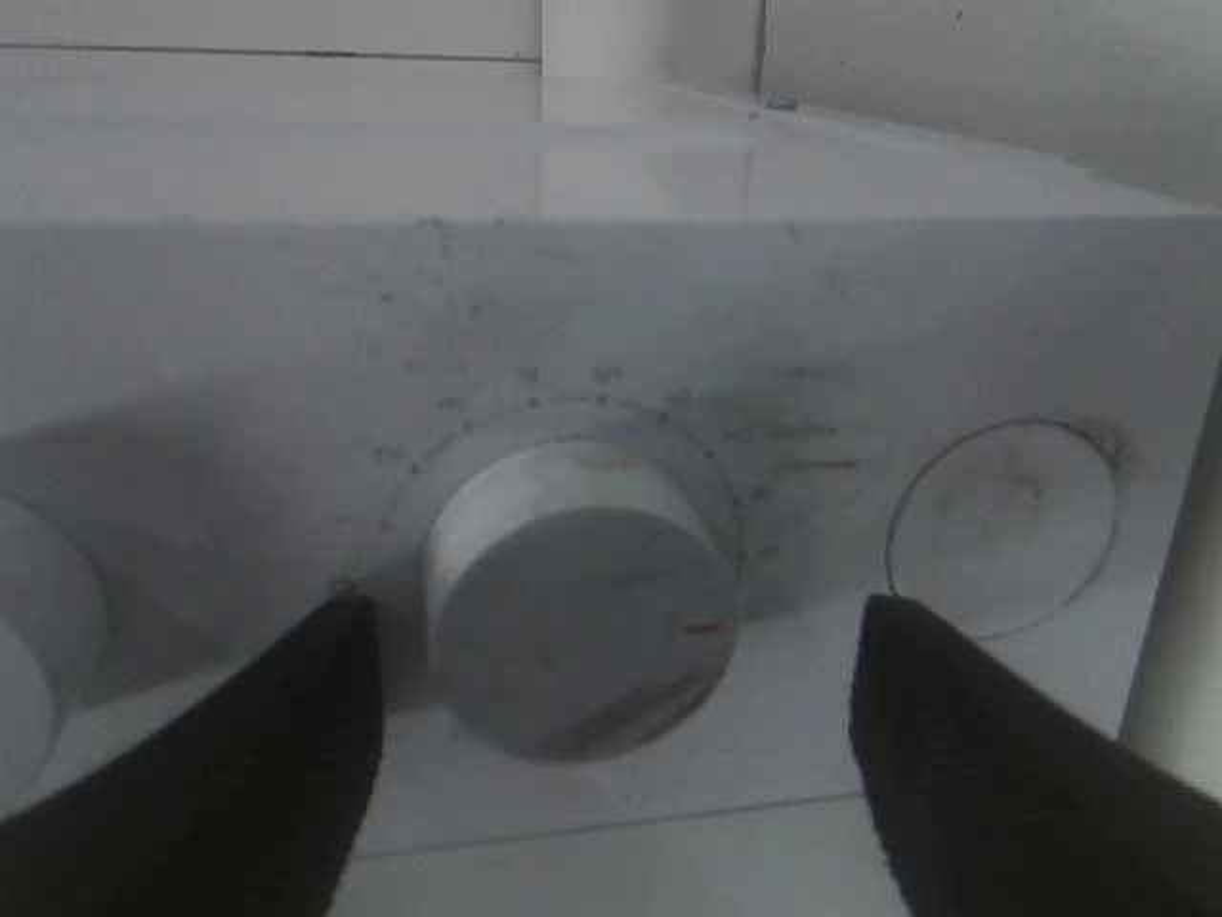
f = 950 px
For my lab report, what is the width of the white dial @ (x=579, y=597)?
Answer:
About 3.7 cm
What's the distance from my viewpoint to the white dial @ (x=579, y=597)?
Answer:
About 10.9 cm
